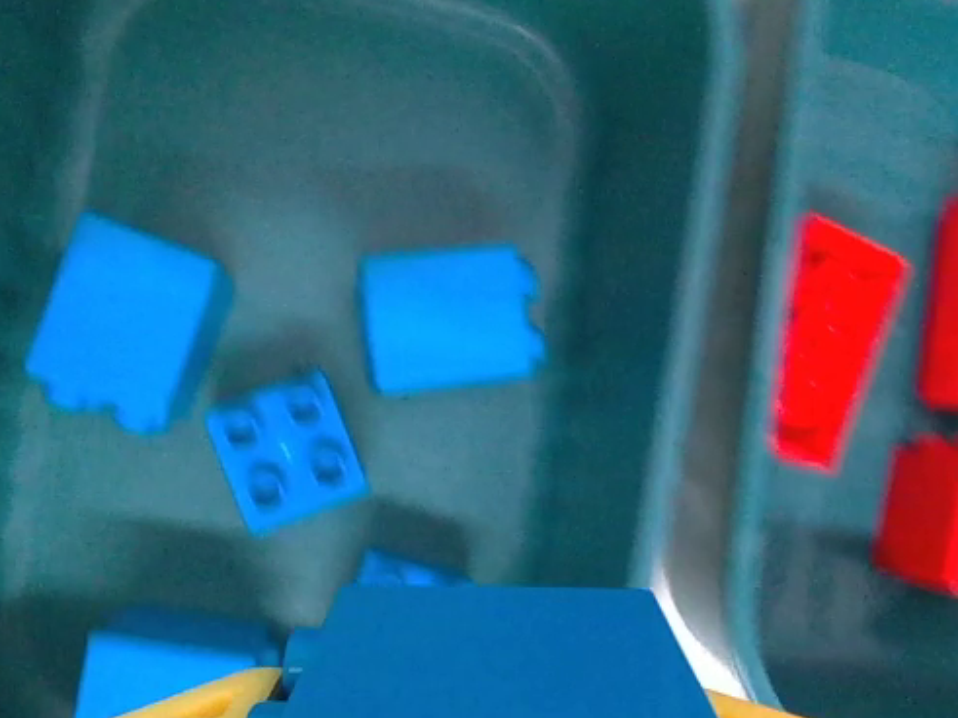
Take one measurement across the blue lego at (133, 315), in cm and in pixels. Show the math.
True size ≈ 4.0 cm
Endpoints: (99, 409), (161, 243)
Size in the image = sqrt((161 - 99)^2 + (409 - 243)^2) = 177 px
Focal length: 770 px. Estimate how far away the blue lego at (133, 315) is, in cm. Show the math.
Distance = focal length * true size / size in the image = 770 * 4.0 / 177 = 17.4 cm
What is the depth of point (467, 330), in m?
0.19
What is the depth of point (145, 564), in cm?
20.5
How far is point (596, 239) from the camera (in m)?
0.21
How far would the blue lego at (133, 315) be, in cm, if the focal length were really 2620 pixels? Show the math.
Distance = focal length * true size / size in the image = 2620 * 4.0 / 177 = 59.2 cm
